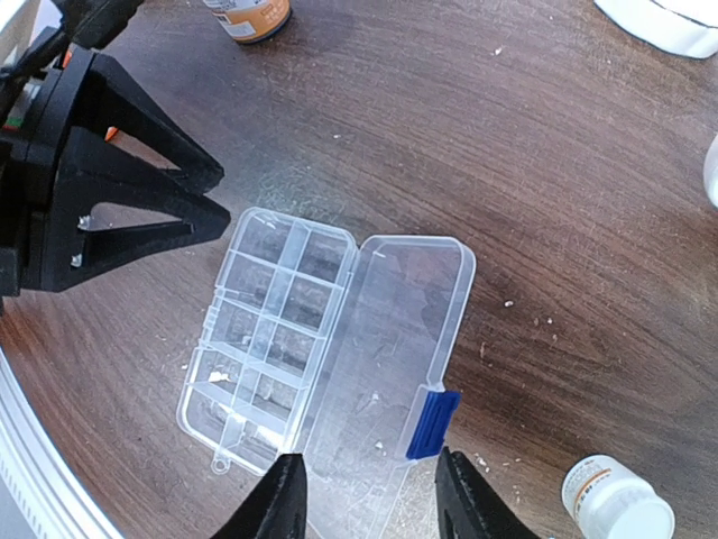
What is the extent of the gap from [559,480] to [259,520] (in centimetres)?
14.8

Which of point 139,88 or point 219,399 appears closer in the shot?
point 139,88

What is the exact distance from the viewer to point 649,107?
0.549ft

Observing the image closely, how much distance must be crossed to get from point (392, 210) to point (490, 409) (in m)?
0.108

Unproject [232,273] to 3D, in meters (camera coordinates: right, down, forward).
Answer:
(-0.070, 0.004, 0.195)

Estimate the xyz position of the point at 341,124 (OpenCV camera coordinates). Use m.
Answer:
(-0.013, -0.083, 0.211)

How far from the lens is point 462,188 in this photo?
0.609 feet

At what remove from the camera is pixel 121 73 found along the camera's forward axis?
0.117 meters

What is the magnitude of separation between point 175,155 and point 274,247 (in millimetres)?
73

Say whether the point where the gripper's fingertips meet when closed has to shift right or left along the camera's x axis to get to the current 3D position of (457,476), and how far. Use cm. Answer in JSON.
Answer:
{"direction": "right", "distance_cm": 2.0}

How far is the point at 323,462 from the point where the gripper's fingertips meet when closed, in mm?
90

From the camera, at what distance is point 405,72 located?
8.23 inches

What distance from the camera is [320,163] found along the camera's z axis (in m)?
0.209

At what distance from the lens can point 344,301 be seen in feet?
0.599

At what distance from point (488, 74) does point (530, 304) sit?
13.3 centimetres

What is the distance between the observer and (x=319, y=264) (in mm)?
189

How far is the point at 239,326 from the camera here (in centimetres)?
19.3

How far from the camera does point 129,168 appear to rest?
102 mm

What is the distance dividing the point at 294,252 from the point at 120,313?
141 millimetres

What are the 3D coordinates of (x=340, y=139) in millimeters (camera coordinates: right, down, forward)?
(-14, -72, 209)

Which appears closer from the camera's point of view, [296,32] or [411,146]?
[411,146]

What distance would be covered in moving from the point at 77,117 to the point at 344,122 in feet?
0.470

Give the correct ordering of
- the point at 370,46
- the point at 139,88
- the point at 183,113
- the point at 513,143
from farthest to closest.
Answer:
the point at 183,113, the point at 370,46, the point at 513,143, the point at 139,88

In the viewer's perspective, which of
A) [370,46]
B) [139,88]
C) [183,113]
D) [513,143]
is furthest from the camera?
[183,113]

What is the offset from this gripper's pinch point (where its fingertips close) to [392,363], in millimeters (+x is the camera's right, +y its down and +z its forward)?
(11, -10, 78)

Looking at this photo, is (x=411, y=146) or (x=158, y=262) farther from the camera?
(x=158, y=262)

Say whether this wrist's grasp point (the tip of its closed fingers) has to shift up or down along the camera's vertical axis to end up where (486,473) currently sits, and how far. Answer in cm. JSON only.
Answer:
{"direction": "down", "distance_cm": 4.2}
